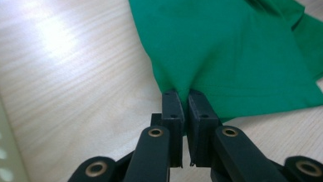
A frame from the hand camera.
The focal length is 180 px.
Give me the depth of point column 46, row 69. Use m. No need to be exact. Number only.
0.17
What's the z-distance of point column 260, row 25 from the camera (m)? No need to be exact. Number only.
0.18
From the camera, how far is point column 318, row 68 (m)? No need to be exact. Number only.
0.16
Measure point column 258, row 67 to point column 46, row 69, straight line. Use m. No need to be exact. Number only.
0.19
